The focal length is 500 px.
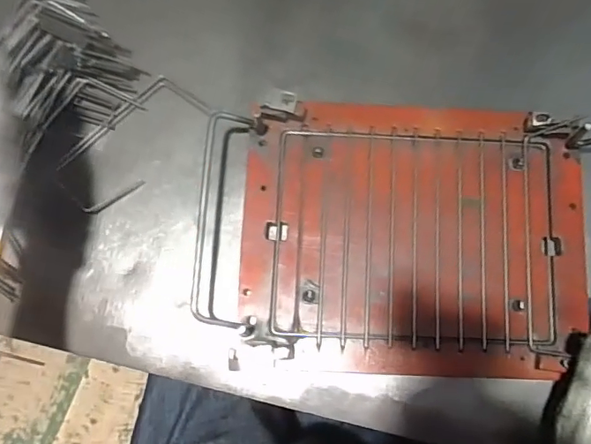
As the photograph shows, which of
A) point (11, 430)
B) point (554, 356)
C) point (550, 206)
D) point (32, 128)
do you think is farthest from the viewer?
point (11, 430)

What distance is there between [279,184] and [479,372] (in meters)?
0.238

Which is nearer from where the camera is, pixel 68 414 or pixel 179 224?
pixel 179 224

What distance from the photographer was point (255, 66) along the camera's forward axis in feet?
1.667

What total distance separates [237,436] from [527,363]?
0.304 metres

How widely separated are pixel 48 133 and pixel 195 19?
0.580ft

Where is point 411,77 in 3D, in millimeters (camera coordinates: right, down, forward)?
(111, -135, 486)

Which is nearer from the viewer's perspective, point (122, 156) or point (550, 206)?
point (550, 206)

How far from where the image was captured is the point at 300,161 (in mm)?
462

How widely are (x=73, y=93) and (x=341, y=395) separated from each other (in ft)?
1.190

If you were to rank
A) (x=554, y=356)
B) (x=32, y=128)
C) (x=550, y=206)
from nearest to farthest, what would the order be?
(x=554, y=356)
(x=550, y=206)
(x=32, y=128)

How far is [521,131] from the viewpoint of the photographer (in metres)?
0.455

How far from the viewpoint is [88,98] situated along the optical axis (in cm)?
49.5

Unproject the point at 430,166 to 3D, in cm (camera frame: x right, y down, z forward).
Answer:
(12.4, -5.0, 45.6)

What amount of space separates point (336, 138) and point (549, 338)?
256 mm

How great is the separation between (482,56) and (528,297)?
257 millimetres

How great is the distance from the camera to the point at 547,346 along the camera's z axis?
1.317 ft

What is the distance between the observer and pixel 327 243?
44.1cm

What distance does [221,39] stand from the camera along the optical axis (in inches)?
20.53

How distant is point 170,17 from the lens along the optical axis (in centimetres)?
53.3

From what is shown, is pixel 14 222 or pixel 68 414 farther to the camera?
pixel 68 414

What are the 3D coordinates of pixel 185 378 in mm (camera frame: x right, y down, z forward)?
(-94, 136, 435)

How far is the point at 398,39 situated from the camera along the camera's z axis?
49.9cm
